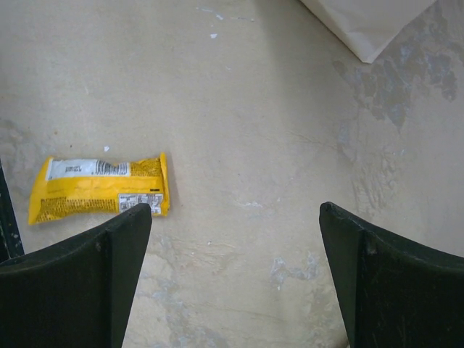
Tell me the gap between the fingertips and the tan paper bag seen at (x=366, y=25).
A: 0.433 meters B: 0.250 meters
B
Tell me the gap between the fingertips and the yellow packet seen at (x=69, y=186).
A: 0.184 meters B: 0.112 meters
A
